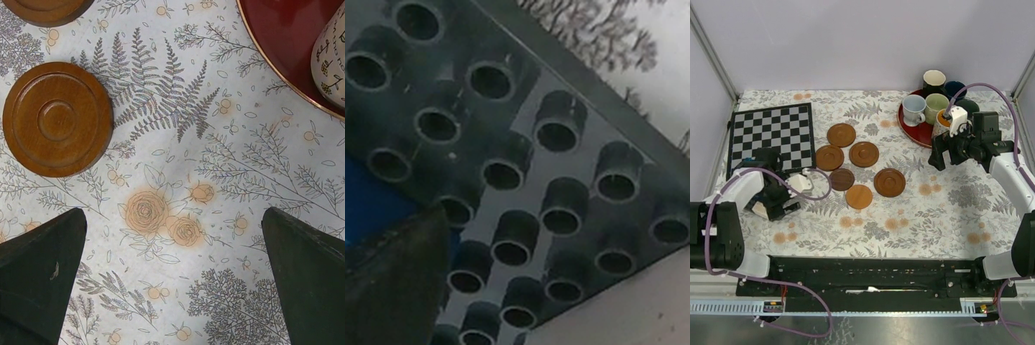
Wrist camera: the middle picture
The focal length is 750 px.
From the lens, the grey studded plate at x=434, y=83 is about 141 millimeters away.
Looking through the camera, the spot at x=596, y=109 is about 139 millimeters away.
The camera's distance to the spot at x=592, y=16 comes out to 137 millimeters.
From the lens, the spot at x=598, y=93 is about 142 millimeters away.
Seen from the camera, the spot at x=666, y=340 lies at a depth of 141 millimeters.
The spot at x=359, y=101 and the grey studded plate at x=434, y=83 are 15 millimeters apart.
